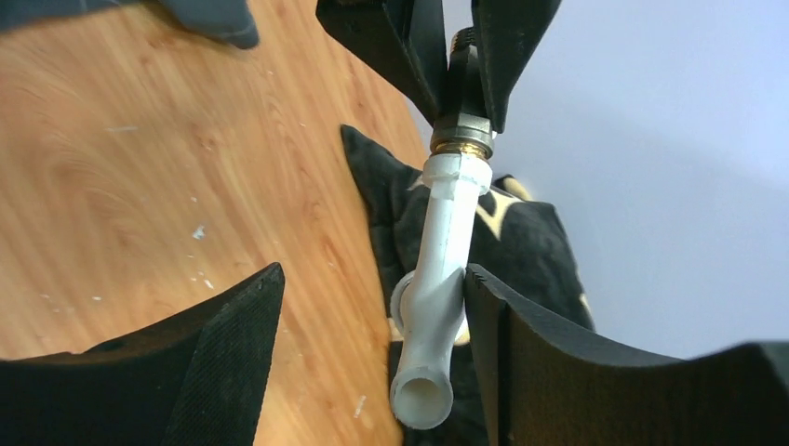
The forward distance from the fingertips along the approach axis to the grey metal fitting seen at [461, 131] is 4.4 cm.
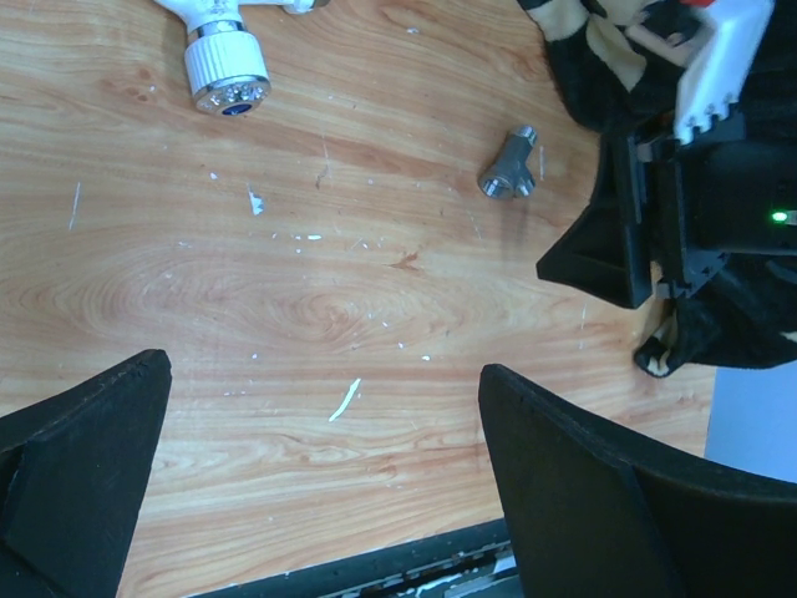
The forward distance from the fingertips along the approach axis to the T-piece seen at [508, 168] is 24.0 cm.
